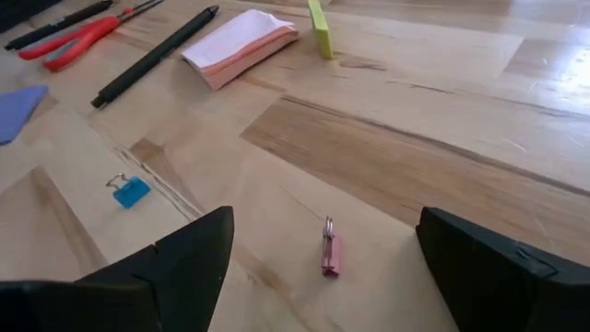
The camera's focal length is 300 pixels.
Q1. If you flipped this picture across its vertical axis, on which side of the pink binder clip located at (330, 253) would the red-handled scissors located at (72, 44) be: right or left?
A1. Right.

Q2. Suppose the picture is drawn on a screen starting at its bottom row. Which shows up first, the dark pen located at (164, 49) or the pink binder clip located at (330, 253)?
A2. The pink binder clip.

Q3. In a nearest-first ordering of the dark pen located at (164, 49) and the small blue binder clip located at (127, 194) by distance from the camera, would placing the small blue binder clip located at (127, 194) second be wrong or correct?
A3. Wrong.

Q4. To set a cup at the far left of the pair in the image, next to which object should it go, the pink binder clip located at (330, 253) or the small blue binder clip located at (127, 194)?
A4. The small blue binder clip.

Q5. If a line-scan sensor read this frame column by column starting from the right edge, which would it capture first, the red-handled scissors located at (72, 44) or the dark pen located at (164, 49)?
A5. The dark pen.

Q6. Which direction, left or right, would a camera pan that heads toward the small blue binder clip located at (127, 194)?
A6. Left.

